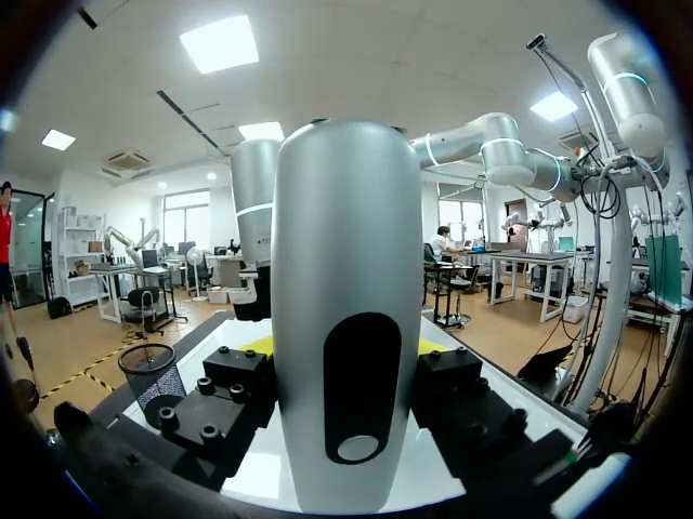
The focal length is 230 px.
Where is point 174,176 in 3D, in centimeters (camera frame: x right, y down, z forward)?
(-363.0, -161.8, 368.3)

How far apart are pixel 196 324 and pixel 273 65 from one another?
303.1 cm

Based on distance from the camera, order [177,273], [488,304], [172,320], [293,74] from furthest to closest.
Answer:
[177,273], [488,304], [172,320], [293,74]

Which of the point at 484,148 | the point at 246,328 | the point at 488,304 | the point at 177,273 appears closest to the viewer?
the point at 484,148

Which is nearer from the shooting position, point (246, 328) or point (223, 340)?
point (223, 340)

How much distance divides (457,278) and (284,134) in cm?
318.5

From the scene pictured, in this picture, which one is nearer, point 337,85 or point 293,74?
point 293,74

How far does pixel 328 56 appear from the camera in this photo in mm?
1470

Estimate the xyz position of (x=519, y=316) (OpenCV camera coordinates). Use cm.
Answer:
(219.2, 80.6, 219.8)

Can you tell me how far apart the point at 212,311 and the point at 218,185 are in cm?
338.0

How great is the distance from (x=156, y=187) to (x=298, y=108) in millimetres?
4396

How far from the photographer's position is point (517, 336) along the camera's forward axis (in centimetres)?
171.1

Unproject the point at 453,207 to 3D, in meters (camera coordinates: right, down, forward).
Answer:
(2.448, -1.040, 4.744)

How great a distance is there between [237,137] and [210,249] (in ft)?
10.080

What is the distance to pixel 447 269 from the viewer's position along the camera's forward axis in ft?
6.977

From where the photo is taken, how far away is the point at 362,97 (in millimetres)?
2194

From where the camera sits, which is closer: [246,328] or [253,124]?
[246,328]

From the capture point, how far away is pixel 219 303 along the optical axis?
3402 millimetres

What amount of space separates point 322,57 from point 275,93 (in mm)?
745

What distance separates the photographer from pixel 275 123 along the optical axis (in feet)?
8.671

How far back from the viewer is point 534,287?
2785 mm

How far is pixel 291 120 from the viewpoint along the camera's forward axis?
8.647 ft

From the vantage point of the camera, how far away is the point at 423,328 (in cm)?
53.9
